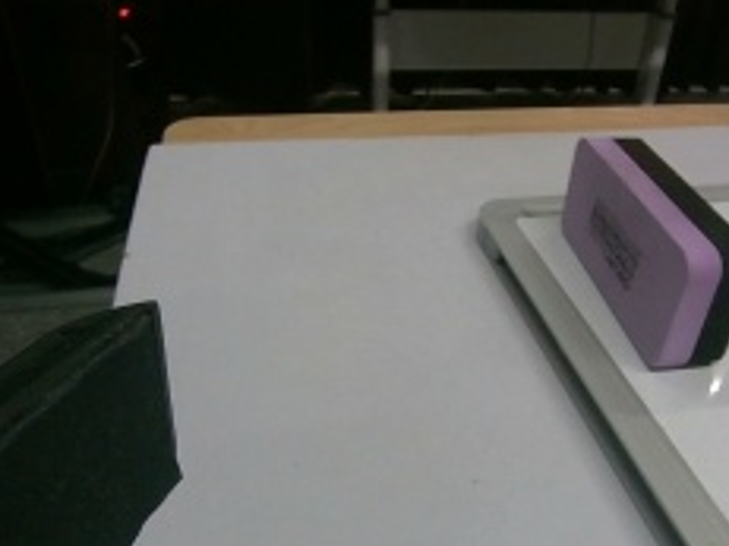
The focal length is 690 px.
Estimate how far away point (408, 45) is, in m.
1.745
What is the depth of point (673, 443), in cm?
22.6
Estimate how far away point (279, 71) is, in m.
1.739
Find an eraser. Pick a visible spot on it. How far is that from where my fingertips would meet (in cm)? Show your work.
Where the fingertips would meet: at (500, 349), depth ≈ 11.4 cm
Eraser: at (667, 257), depth ≈ 24.2 cm
Forward = object depth - fingertip depth = 24.2 - 11.4 = 12.8 cm
Right of the fingertips ≈ 7.0 cm
Down from the fingertips ≈ -2.4 cm
Straight-line distance = sqrt(forward^2 + right^2 + down^2) = sqrt(12.8^2 + 7.0^2 + (-2.4)^2) = 14.8 cm
